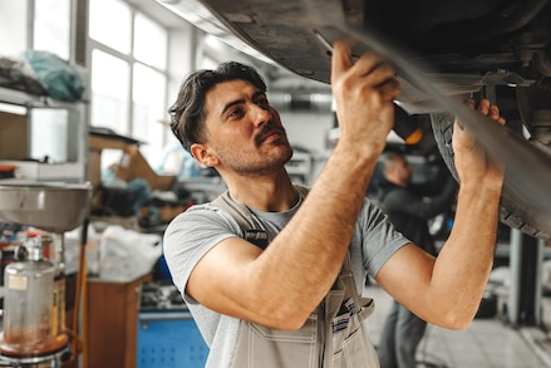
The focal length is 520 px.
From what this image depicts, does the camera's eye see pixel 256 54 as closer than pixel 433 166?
Yes

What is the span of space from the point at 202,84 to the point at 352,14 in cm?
63

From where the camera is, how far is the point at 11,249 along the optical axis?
2528 mm

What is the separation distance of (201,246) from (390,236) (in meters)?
0.43

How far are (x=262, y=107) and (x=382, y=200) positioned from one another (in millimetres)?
2106

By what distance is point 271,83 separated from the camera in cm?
748

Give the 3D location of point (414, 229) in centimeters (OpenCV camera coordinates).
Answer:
(82, 26, 299)

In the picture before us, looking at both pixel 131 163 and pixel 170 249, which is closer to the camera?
pixel 170 249

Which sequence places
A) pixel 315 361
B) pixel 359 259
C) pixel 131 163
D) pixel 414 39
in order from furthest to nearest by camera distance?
1. pixel 131 163
2. pixel 359 259
3. pixel 315 361
4. pixel 414 39

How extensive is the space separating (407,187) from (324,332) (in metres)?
2.19

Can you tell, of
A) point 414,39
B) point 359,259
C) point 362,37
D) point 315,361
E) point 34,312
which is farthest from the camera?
point 34,312

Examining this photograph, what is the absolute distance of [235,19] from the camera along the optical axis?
0.66m

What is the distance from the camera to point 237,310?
2.79 ft

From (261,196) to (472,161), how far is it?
0.45 metres

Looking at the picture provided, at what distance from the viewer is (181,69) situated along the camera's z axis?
6635 millimetres

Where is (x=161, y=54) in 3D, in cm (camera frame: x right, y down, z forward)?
(-140, -159, 644)

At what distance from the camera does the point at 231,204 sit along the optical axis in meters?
1.10

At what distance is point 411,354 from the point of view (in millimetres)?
2922

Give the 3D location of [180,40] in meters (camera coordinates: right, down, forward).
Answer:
(-1.19, -1.80, 6.58)

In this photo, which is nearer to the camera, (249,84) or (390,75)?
(390,75)

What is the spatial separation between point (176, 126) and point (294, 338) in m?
0.56

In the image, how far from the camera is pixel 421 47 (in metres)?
0.79

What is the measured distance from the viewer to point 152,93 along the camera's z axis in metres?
6.22
